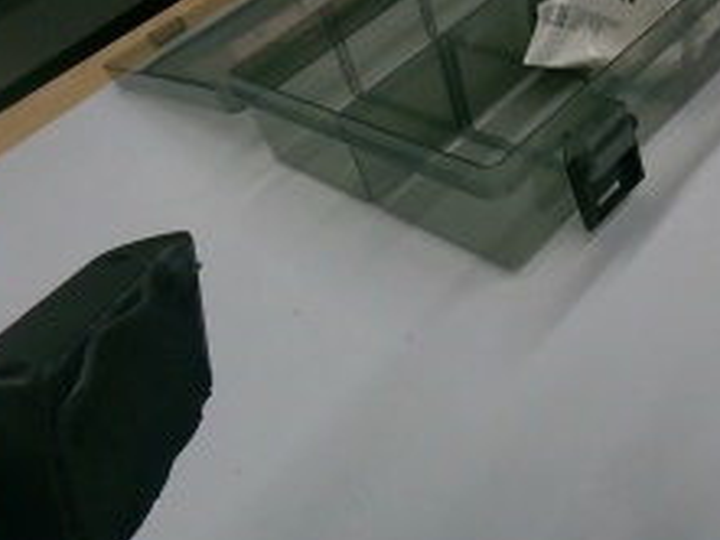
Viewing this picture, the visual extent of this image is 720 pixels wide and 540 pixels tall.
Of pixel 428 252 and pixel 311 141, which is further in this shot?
pixel 311 141

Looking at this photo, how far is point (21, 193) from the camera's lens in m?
0.338

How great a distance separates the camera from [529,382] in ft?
0.596

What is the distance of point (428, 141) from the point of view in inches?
9.96

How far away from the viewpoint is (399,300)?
0.714 feet

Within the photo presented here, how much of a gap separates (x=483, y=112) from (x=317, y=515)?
163mm

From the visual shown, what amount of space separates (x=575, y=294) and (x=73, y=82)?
373 millimetres

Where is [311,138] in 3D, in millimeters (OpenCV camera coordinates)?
(-16, -46, 253)

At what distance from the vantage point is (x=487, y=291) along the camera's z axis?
0.685 ft

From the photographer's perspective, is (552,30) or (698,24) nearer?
(698,24)

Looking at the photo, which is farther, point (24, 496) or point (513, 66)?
point (513, 66)

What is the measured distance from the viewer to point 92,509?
0.075m

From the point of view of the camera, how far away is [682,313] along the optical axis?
181 mm

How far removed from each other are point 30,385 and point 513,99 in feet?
0.773

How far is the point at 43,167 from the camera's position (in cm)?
34.8

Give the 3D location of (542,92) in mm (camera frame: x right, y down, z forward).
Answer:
(71, -68, 269)

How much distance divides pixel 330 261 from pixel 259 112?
2.72 inches
